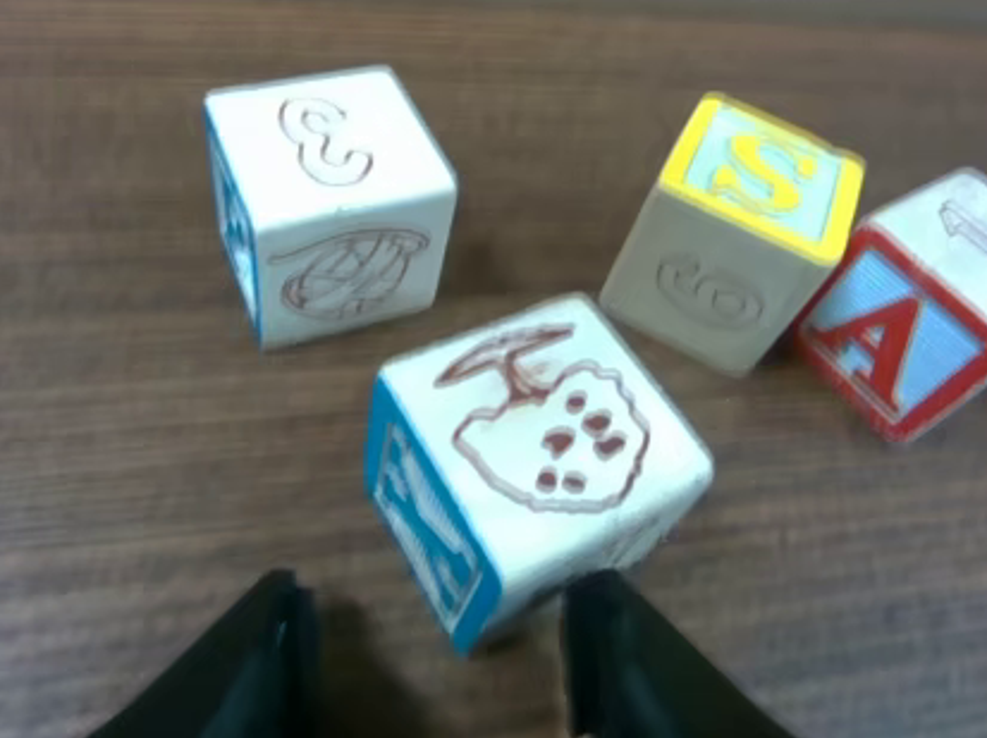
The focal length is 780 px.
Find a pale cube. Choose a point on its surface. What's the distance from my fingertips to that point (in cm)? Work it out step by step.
Where the fingertips would meet: pixel (442, 613), depth ≈ 9.5 cm
Pale cube: pixel (330, 165), depth ≈ 11.2 cm
Forward = object depth - fingertip depth = 11.2 - 9.5 = 1.7 cm
Right of the fingertips ≈ -1.6 cm
Down from the fingertips ≈ -5.9 cm
Straight-line distance = √(forward² + right² + down²) = √(1.7² + (-1.6)² + (-5.9)²) = 6.3 cm
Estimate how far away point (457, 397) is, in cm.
9.0
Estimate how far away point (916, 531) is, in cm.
12.9
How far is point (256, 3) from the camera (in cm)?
18.7
